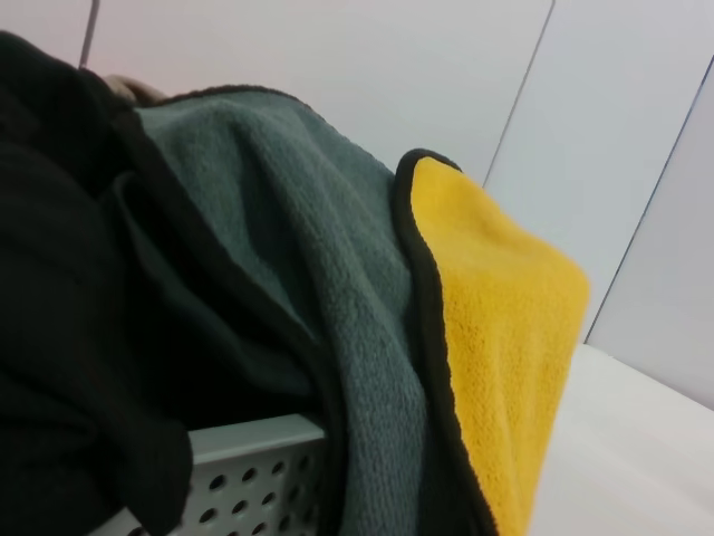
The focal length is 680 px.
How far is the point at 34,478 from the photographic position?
11.8 cm

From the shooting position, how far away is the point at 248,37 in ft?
1.312

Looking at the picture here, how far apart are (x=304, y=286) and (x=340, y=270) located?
12 mm

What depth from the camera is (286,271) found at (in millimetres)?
203

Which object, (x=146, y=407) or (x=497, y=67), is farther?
(x=497, y=67)

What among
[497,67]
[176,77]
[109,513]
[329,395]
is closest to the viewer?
[109,513]

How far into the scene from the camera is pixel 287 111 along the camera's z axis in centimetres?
29.1

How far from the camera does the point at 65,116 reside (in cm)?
25.2

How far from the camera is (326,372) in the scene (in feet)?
0.611

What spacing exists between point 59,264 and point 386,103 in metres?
0.388

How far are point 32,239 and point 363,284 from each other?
0.321 feet

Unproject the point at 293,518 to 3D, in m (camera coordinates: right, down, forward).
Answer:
(-0.016, 0.072, 0.197)

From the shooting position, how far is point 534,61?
0.596 metres

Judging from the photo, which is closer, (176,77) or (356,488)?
(356,488)

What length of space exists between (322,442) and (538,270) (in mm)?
111

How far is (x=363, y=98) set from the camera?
1.568ft

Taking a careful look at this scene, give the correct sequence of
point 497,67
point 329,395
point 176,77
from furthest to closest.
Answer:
1. point 497,67
2. point 176,77
3. point 329,395

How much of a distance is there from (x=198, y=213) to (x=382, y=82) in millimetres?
310

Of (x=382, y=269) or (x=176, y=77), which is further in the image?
(x=176, y=77)

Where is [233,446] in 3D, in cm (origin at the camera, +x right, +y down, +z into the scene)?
(-2.9, 4.3, 16.8)

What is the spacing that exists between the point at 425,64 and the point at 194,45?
190 millimetres

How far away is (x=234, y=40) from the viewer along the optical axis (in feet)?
1.298

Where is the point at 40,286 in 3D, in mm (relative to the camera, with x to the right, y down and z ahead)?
(-57, 3, 128)
